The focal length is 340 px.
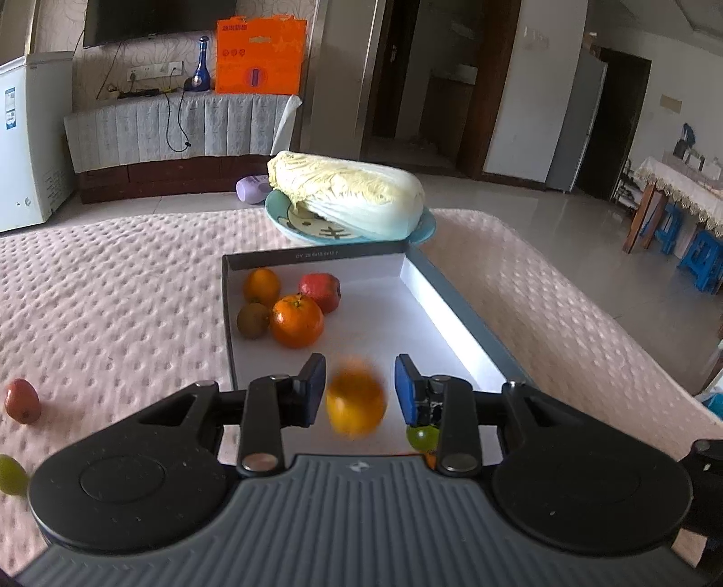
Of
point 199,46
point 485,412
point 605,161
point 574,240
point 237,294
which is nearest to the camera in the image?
point 485,412

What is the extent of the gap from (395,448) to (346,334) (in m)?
0.10

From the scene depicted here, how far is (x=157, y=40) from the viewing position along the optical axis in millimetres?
1266

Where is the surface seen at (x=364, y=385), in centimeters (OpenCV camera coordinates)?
(0.2, 4.4, 14.1)

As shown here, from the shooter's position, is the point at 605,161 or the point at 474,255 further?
the point at 605,161

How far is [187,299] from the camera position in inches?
10.80

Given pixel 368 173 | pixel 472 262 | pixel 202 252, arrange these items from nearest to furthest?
pixel 202 252 → pixel 368 173 → pixel 472 262

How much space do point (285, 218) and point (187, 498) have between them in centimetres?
37.6

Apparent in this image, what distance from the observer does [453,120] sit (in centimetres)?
278.9

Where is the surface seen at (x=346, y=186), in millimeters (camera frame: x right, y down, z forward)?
(-15, -106, 362)

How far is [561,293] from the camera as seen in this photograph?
1.226ft

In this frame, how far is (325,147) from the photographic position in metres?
2.00

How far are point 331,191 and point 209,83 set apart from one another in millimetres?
1632

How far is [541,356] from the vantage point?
279 millimetres

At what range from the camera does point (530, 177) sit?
2.64 metres

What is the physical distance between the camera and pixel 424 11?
2.48m

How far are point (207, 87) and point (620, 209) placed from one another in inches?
164.63

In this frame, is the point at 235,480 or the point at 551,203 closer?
the point at 235,480

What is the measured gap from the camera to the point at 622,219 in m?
2.78

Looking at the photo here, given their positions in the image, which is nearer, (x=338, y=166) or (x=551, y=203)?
(x=338, y=166)

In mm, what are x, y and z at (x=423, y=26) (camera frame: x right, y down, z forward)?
(619, -2541, 2591)

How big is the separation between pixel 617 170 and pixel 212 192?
12.933 feet

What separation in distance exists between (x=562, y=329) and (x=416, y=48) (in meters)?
3.42
